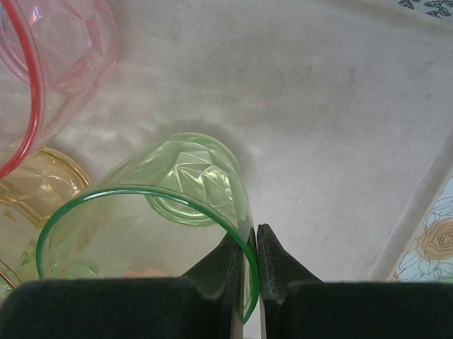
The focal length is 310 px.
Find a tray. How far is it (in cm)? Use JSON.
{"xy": [347, 105], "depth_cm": 17.7}
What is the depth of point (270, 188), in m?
0.203
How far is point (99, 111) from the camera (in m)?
0.177
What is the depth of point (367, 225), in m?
0.218
